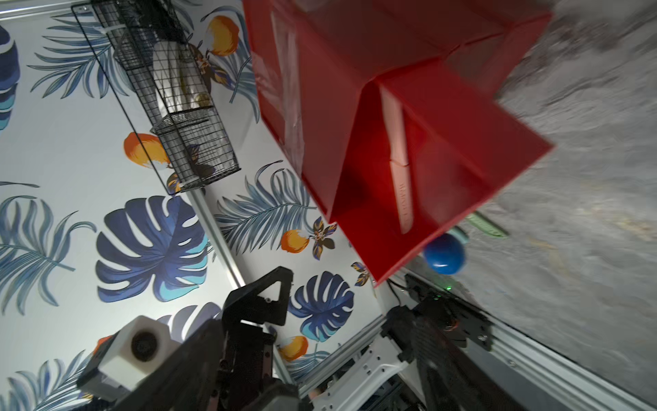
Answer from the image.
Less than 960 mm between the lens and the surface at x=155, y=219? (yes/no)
Yes.
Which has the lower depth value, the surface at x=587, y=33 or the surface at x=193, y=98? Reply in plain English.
I'd say the surface at x=587, y=33.
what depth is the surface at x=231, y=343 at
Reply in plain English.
It's about 222 mm away.
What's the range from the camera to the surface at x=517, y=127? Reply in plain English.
About 123 mm.
